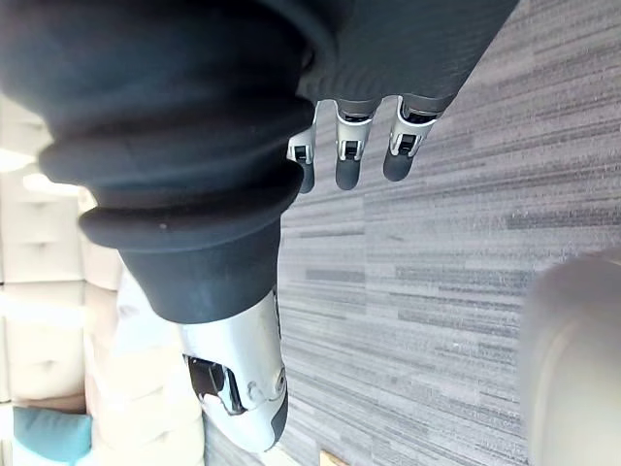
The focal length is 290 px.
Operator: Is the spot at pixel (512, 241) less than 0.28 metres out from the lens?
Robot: no
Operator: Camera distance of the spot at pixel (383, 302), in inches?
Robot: 27.3 inches
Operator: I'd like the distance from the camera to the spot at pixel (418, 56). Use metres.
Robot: 0.069 metres
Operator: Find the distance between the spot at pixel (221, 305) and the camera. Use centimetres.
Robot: 6.6 centimetres
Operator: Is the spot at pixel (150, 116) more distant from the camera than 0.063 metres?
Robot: no
